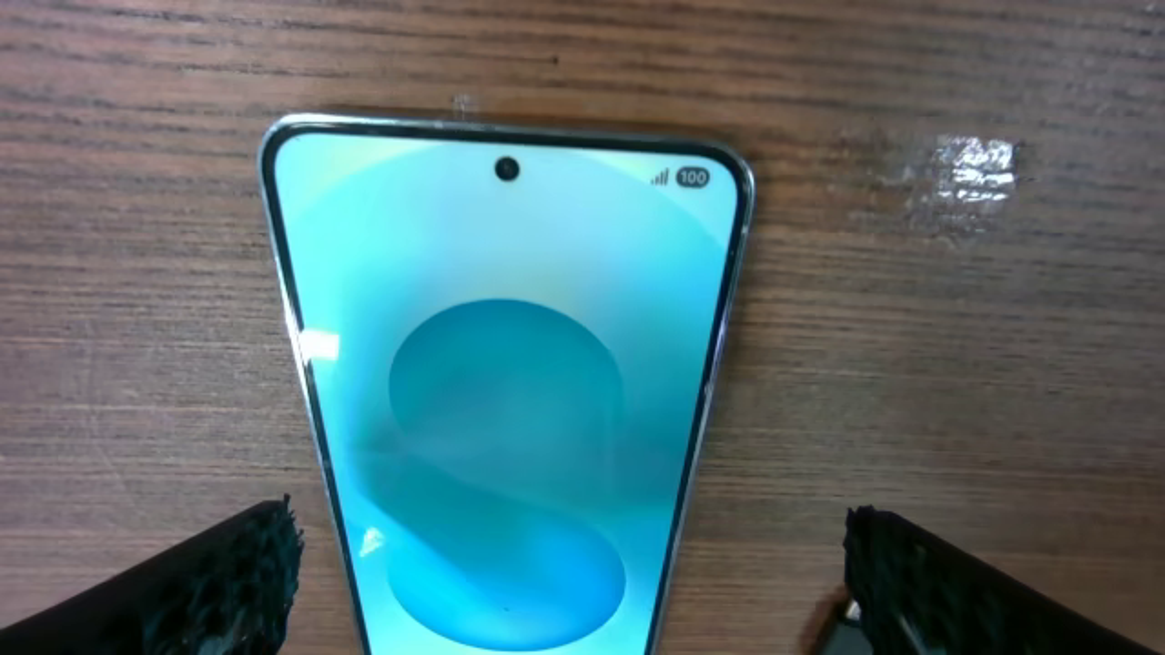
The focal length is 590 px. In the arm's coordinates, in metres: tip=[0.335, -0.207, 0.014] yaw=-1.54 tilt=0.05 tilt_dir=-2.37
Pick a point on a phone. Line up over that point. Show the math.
Phone: at (506, 257)
Where the gripper would land: (575, 465)
Gap right in the image ≈ -0.012 m
Gap up in the image ≈ 0.041 m
Image right, in the arm's axes = (cos(yaw), sin(yaw)) = (cos(-1.54), sin(-1.54)) = (0.031, -1.000)
Image up, in the arm's axes = (-sin(yaw), cos(yaw)) = (1.000, 0.031)
Move = gap right × image right + gap up × image up = -0.012 × (0.031, -1.000) + 0.041 × (1.000, 0.031) = (0.041, 0.013) m
Goal = tip + move = (0.335, -0.207) + (0.041, 0.013) = (0.376, -0.194) m
Length of the move = √(0.041² + 0.013²) = 0.043 m
Lined up already (within 0.02 m)? 0.043 ≥ 0.02, so no
